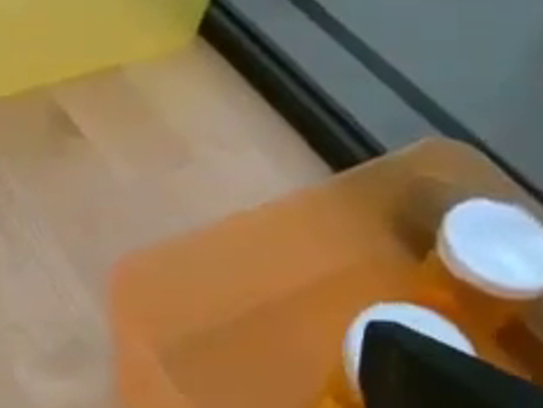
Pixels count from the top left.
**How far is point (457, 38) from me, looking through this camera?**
2.190 m or so.

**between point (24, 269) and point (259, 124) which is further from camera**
Point (259, 124) is the more distant one.

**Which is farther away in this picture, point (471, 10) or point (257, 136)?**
The more distant is point (471, 10).

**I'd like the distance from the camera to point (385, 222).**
Depth: 0.380 m.

